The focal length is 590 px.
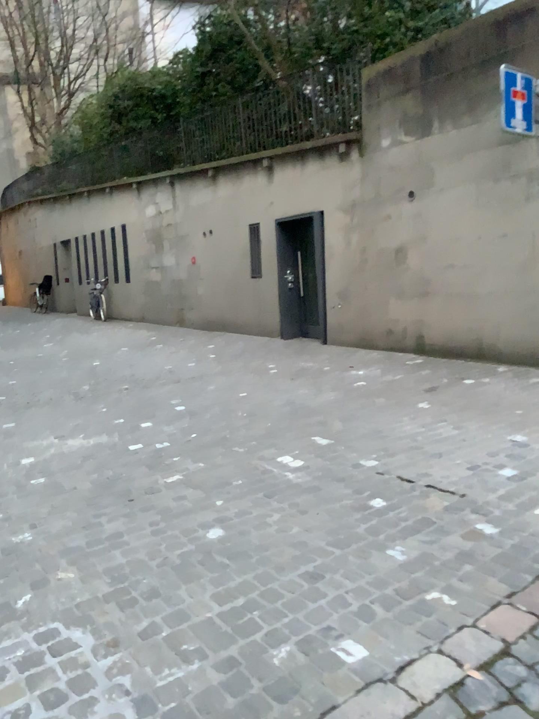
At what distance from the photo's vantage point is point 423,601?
7.17 feet

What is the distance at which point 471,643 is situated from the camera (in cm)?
194

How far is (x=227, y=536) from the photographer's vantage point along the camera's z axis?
2824 millimetres

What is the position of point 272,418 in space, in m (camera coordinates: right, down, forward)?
(0.03, 0.54, 4.78)

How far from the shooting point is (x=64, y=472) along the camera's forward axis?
13.1 ft

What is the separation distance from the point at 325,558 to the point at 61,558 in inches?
48.4

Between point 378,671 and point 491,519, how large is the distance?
3.81 ft

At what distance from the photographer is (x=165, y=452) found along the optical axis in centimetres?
422

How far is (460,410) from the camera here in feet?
14.8

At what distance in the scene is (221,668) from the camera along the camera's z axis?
1910mm

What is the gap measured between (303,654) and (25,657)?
97 cm

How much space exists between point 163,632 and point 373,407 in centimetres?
301

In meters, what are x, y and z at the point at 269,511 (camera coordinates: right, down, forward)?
(0.01, 0.83, 3.07)

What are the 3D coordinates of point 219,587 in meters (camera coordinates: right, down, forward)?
(-0.20, 0.95, 2.38)

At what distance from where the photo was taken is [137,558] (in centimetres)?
268

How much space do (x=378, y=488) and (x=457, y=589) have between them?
99cm

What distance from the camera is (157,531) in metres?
2.95
